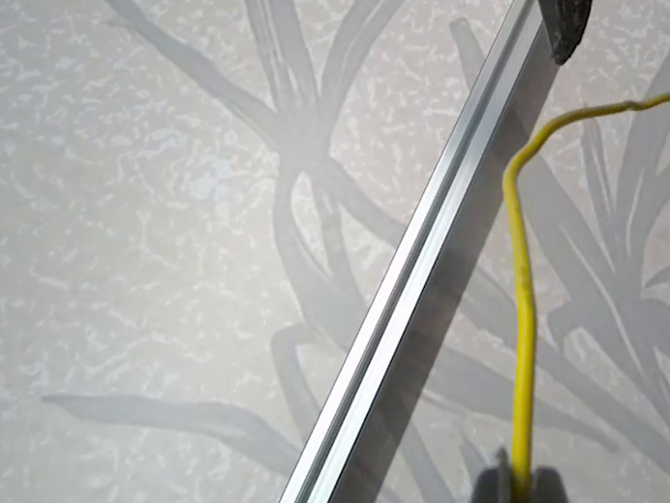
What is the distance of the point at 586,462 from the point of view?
46.9 centimetres

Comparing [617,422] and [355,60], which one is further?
[355,60]

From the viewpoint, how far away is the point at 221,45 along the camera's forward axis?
0.583m

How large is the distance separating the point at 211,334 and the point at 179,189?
111 millimetres

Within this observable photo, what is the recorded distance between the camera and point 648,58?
49.7cm

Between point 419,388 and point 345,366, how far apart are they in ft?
0.217

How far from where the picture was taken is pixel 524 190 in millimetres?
507

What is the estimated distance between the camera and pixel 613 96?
50.0 cm

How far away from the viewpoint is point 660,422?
0.459 metres

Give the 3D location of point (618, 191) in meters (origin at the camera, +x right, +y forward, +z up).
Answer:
(0.225, 0.489, 0.042)

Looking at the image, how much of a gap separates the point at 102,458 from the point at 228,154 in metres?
0.216

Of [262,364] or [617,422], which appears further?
[262,364]

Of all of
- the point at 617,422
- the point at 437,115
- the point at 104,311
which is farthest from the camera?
the point at 104,311

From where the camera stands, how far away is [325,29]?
56.6cm

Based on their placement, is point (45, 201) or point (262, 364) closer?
point (262, 364)

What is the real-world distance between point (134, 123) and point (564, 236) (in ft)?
1.178

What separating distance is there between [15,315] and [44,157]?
4.46 inches

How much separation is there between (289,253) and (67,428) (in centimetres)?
18.4

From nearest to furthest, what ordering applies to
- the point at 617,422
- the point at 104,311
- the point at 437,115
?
1. the point at 617,422
2. the point at 437,115
3. the point at 104,311

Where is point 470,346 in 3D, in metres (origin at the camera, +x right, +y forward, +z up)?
(0.103, 0.500, -0.066)

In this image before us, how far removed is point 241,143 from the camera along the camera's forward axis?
0.566 meters

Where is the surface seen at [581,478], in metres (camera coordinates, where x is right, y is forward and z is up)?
(0.177, 0.469, -0.151)

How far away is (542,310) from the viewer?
1.611ft
